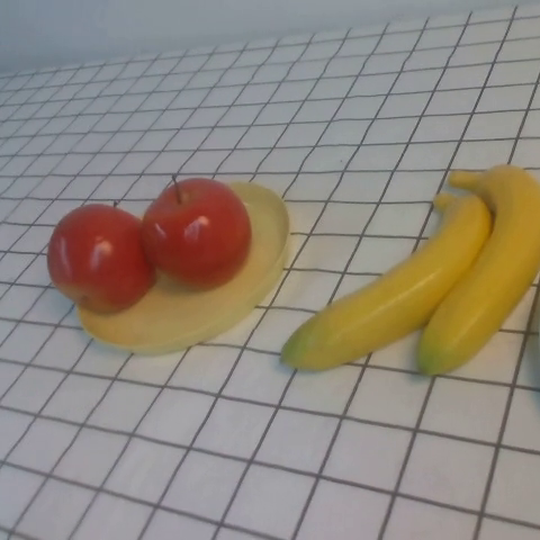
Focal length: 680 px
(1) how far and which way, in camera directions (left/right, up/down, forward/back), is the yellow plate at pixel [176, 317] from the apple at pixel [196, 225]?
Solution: 2.7 cm to the left, 6.9 cm down and 4.6 cm forward.
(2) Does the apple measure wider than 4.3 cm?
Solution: Yes.
